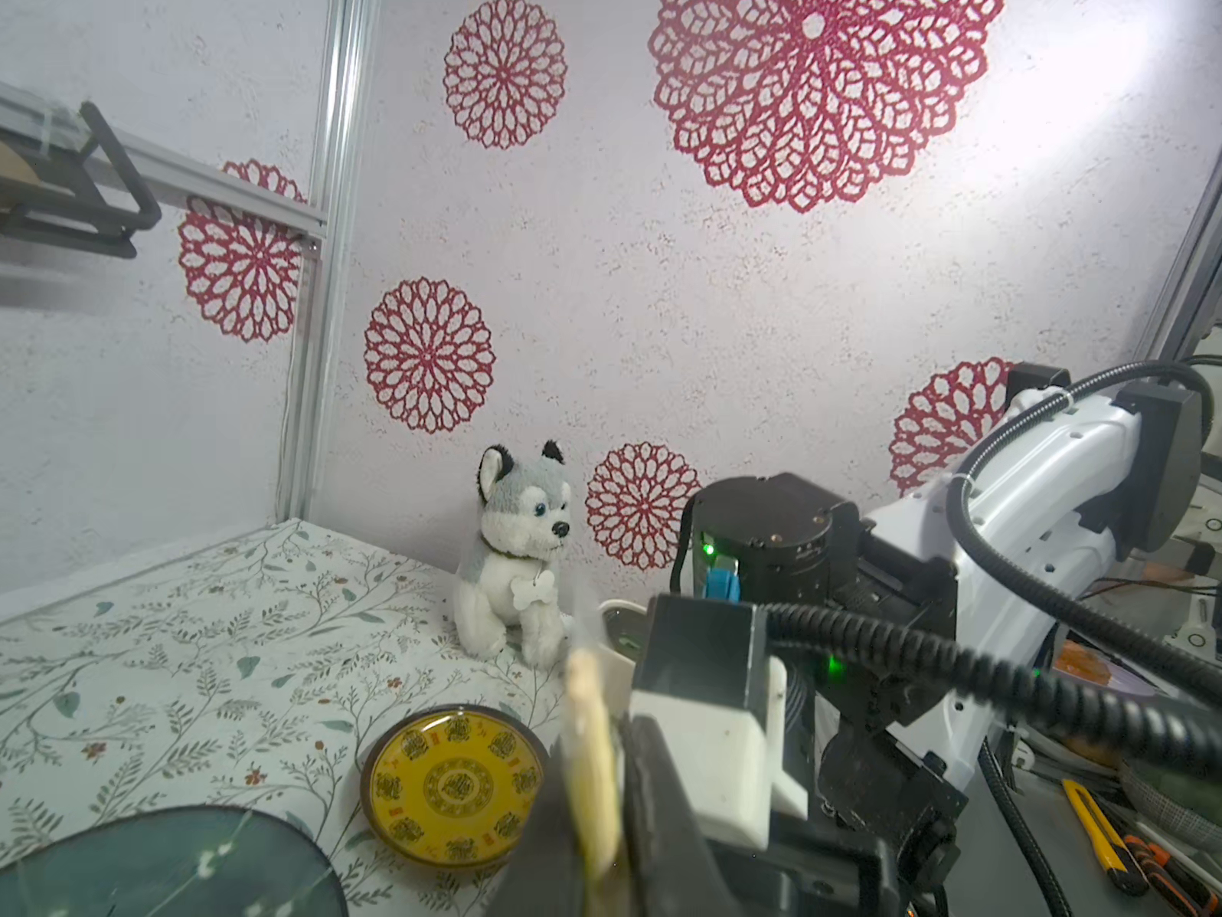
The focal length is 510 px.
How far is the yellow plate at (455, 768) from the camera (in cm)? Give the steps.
Actual size ≈ 13.3 cm
Edge pixels: (417, 861), (481, 706)
Size in the image = √((481 − 417)² + (861 − 706)²) = 168 px
Depth = focal length × actual size / size in the image = 510 × 13.3 / 168 = 40.4 cm
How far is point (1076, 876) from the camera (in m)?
0.496
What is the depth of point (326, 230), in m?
0.732
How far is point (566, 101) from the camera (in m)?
0.664
